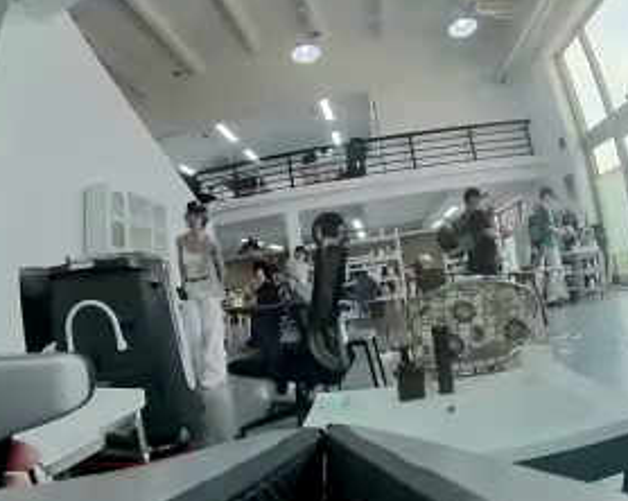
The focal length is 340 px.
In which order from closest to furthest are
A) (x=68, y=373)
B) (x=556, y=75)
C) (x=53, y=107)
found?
(x=68, y=373)
(x=53, y=107)
(x=556, y=75)

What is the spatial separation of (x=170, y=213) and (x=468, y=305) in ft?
12.146

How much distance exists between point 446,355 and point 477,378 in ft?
0.491

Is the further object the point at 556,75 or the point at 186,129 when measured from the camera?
the point at 186,129

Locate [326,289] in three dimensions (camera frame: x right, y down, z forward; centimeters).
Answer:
(5.7, 18.5, 158.2)

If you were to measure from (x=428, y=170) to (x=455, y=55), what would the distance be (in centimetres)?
240.2

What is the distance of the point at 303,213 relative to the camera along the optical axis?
6.573 metres

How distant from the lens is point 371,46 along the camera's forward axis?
5.947 m

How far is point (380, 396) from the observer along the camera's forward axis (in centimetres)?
84.7

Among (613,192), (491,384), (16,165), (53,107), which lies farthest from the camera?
(613,192)

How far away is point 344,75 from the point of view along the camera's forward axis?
240.76 inches

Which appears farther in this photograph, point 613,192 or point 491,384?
point 613,192

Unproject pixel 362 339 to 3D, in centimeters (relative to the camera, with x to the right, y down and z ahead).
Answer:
(29.9, 55.3, 205.3)

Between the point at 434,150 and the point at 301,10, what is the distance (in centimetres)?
358.2

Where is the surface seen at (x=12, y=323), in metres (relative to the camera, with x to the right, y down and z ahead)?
(-1.360, 0.321, 1.237)

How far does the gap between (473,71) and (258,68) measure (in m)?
4.179

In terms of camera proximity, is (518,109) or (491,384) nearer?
(491,384)

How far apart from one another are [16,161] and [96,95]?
135.3cm

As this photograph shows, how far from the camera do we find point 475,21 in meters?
4.657

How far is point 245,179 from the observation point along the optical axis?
22.605ft

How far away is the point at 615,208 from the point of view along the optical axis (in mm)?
4078

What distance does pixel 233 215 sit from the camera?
666.4 cm

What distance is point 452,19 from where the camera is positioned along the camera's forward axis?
4.924 m
